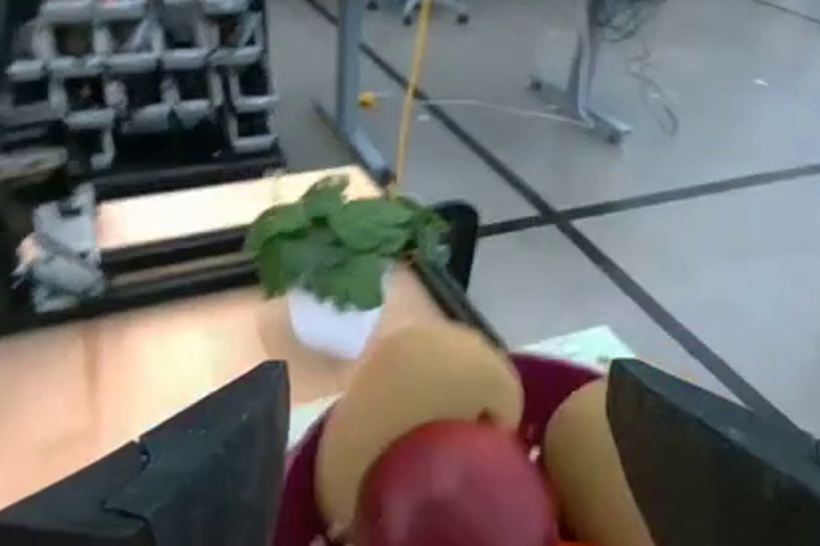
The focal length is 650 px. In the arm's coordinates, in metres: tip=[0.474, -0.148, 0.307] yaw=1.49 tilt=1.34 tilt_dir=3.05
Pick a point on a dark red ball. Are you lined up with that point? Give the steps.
Dark red ball: at (453, 497)
Spot straight below the gripper: (425, 539)
Gap right in the picture ≈ 0.006 m
Gap up in the picture ≈ 0.008 m
Picture right, in the arm's axes = (cos(yaw), sin(yaw)) = (cos(1.49), sin(1.49)) = (0.081, 0.997)
Picture up, in the arm's axes = (-sin(yaw), cos(yaw)) = (-0.997, 0.081)
Move = gap right × picture right + gap up × picture up = 0.006 × (0.081, 0.997) + 0.008 × (-0.997, 0.081) = (-0.007, 0.007) m
Target = tip + move = (0.474, -0.148) + (-0.007, 0.007) = (0.467, -0.141) m
Length of the move = √((-0.007)² + 0.007²) = 0.010 m
Lined up (within 0.02 m)? 0.010 < 0.02, so yes
